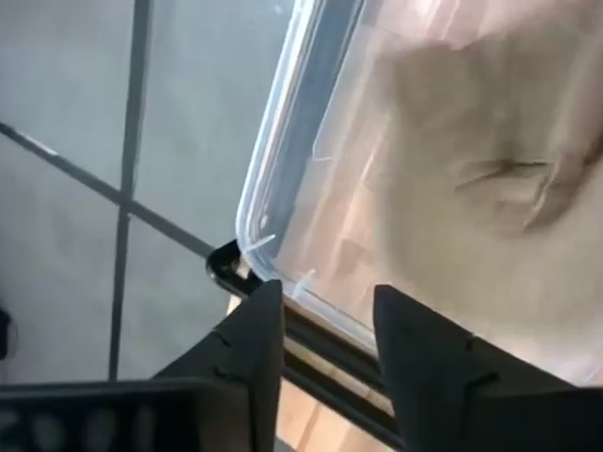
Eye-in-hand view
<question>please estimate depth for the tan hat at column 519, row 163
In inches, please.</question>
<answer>11.4 in.</answer>
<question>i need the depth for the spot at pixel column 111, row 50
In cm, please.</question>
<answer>154.0 cm.</answer>
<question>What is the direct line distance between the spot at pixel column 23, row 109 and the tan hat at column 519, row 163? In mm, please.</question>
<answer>2225 mm.</answer>
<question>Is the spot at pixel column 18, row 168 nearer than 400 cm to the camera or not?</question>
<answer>Yes.</answer>
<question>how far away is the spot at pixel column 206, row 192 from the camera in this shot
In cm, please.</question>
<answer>154.8 cm.</answer>
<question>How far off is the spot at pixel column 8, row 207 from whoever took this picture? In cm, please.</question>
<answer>222.1 cm.</answer>
